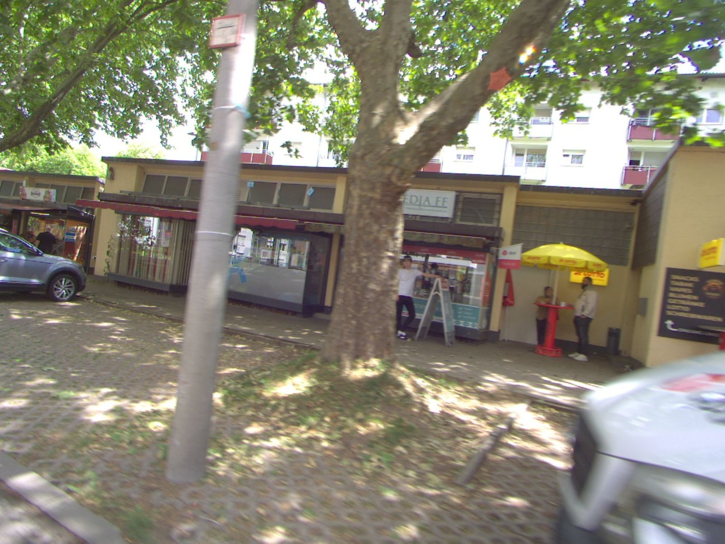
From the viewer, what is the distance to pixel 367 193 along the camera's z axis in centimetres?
517

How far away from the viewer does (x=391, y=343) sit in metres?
5.55

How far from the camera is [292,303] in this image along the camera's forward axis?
39.0 ft

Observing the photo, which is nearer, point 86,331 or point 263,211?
point 86,331

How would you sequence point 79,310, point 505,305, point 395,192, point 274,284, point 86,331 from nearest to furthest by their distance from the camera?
1. point 395,192
2. point 86,331
3. point 79,310
4. point 505,305
5. point 274,284

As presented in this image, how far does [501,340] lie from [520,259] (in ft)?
8.99

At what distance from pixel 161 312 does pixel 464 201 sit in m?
7.93

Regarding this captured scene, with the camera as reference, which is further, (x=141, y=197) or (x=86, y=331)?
(x=141, y=197)

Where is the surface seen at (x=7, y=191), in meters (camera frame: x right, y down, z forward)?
(-16.91, -3.70, 20.91)

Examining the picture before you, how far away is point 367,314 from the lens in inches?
212

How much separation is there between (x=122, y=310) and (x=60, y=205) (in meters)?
12.3

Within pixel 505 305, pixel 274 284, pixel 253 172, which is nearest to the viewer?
pixel 505 305

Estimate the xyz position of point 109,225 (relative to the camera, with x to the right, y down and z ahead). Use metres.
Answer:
(-8.85, -1.58, 15.49)

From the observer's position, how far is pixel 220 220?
2.94 m

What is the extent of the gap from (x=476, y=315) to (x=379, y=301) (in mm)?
5472

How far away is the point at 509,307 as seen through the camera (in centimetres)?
1177

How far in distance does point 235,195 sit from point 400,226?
2.71 metres

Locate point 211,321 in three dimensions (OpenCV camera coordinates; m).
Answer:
(-1.01, 0.32, 2.95)

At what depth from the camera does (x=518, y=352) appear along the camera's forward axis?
10.1 metres

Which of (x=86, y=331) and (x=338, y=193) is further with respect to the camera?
(x=338, y=193)

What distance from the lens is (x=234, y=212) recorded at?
3.04 meters

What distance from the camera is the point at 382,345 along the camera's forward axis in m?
5.52

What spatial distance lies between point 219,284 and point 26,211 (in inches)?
719
